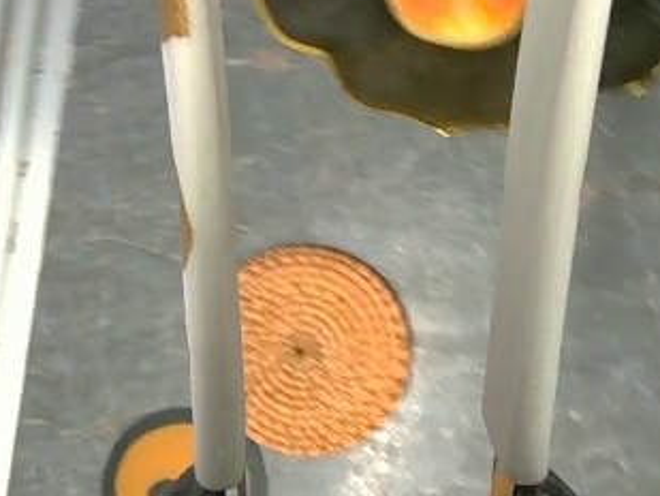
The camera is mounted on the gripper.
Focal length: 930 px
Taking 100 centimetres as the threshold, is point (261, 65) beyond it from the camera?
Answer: no
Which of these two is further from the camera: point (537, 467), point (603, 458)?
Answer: point (603, 458)
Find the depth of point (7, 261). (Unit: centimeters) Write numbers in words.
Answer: fifty-three centimetres
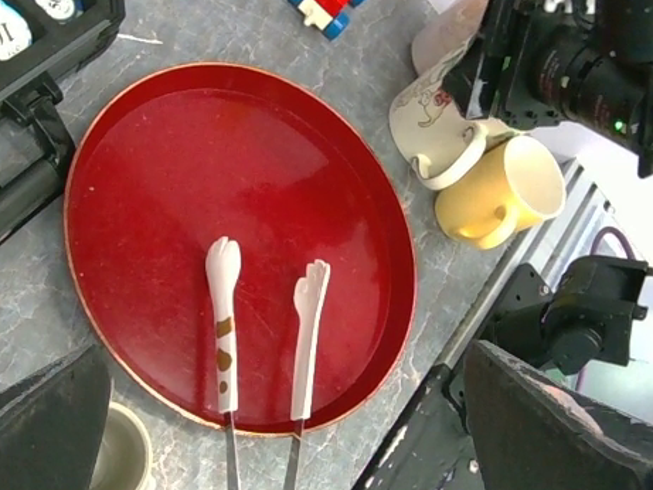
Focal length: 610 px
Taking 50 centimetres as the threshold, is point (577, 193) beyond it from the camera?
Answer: yes
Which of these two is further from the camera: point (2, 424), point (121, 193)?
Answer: point (121, 193)
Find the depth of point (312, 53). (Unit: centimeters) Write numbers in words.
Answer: sixty centimetres
